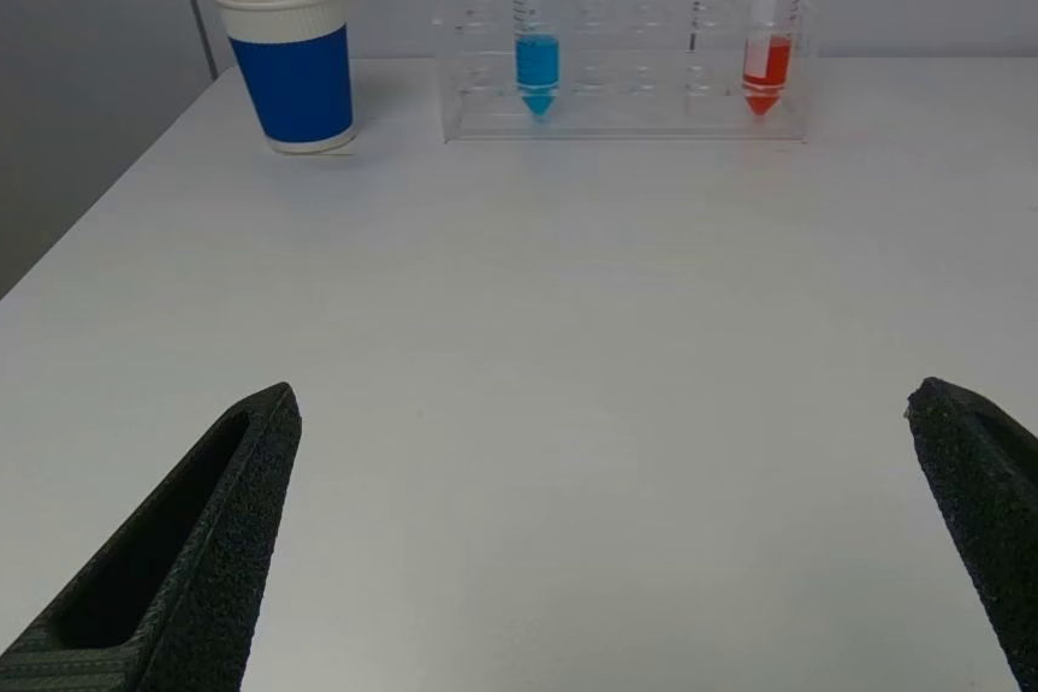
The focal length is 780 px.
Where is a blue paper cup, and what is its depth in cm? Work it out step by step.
Position in the image: (296, 55)
Opposite edges: (245, 78), (348, 69)
Apparent span = √((348 − 245)² + (78 − 69)²) = 103 px
Physical span ≈ 6.3 cm
Depth = focal length × physical span / apparent span = 780 × 6.3 / 103 = 47.7 cm
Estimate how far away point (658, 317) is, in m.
0.368
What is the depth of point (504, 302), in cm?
37.9
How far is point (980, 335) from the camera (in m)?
0.355
